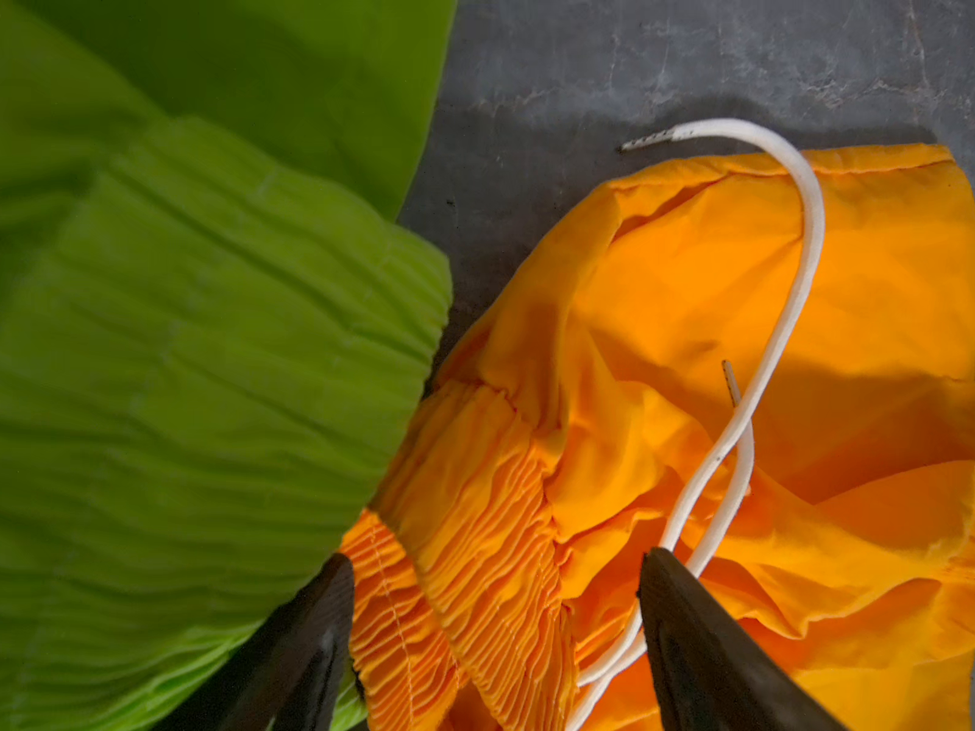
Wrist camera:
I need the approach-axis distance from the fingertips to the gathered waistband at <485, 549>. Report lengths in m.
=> Around 0.012 metres.
